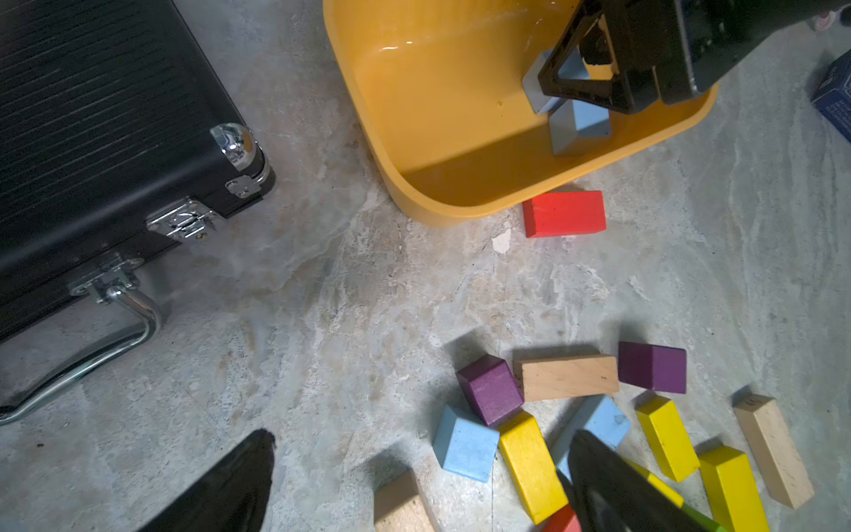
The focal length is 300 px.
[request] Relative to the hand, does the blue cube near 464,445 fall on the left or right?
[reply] Right, as far as I can tell.
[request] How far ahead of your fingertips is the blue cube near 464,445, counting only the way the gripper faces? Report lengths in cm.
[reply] Something like 5.6 centimetres.
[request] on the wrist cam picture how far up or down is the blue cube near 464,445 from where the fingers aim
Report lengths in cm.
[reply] The blue cube near 464,445 is 8.4 centimetres down.
